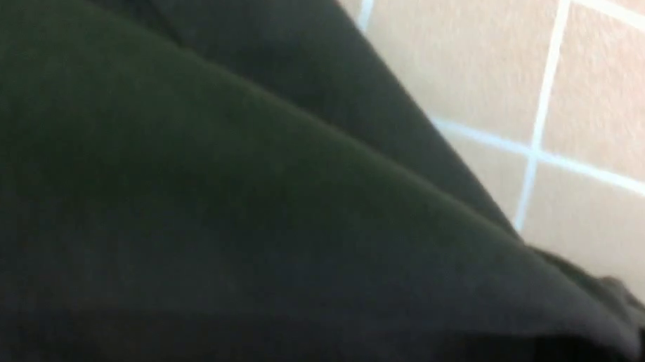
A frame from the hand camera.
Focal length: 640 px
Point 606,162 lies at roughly 14.8 centimeters from the camera.
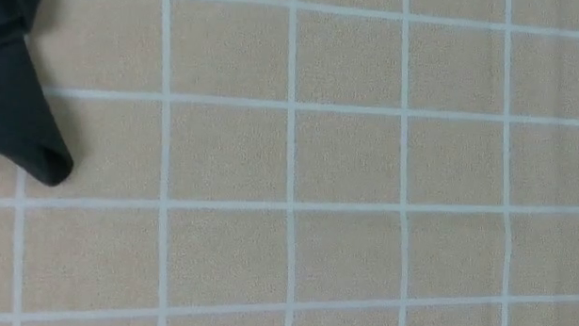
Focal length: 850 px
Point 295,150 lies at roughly 34.2 centimeters from the camera.
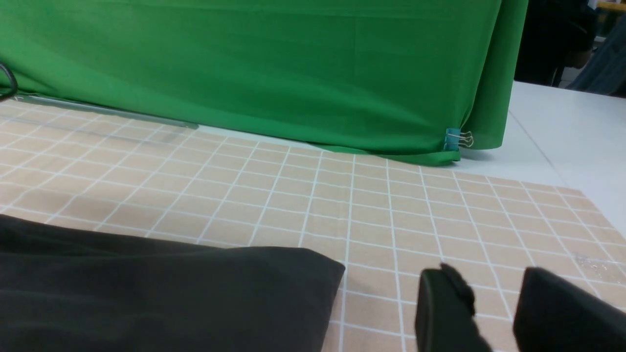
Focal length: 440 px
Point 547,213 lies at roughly 51.1 centimeters from the camera.
